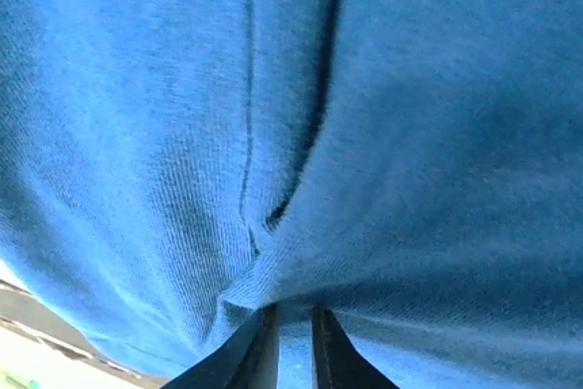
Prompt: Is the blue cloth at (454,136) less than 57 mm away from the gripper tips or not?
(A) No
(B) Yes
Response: A

